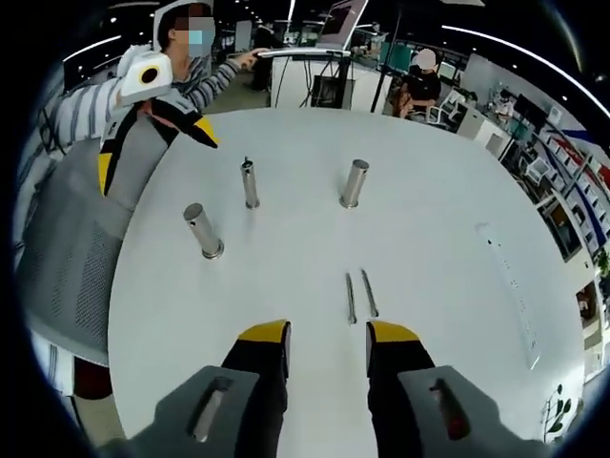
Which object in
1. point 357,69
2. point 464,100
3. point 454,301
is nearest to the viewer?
point 454,301

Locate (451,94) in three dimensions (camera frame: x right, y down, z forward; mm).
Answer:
(2012, -2104, 2000)

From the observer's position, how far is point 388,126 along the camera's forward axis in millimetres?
476

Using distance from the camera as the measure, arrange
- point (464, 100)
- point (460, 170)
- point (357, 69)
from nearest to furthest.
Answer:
point (460, 170)
point (357, 69)
point (464, 100)

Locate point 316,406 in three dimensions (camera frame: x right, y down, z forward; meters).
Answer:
(-0.001, 0.147, 0.125)

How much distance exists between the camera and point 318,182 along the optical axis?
0.285m

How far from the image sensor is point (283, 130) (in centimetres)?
37.7

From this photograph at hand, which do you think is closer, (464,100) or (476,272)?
(476,272)

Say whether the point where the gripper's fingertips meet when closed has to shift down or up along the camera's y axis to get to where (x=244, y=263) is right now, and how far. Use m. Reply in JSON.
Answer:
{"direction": "up", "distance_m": 0.031}

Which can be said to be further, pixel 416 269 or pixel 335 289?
pixel 416 269

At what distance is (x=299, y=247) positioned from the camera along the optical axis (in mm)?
218

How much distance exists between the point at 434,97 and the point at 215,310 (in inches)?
92.30

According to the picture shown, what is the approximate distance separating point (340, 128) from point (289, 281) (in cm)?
37.0

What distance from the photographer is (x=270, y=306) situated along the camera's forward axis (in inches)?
6.92

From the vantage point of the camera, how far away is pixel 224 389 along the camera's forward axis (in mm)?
50

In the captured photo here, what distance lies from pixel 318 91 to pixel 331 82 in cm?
24.0

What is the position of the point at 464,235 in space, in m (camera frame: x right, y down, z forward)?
(0.238, 0.002, 0.266)

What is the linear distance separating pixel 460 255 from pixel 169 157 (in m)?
0.534

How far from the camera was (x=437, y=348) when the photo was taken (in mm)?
162

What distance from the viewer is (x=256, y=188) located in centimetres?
26.4

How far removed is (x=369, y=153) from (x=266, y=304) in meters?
0.323

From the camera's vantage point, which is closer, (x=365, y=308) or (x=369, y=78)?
(x=365, y=308)

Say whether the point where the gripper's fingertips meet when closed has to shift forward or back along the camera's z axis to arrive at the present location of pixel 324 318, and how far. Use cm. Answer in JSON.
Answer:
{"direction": "forward", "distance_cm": 5.1}

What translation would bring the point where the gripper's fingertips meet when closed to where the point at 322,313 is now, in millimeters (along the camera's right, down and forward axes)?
(0, 12, 53)

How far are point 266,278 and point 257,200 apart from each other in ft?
0.324

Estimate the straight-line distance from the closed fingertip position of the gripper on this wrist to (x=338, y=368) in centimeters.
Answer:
6.3

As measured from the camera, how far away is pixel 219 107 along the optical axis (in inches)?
85.40
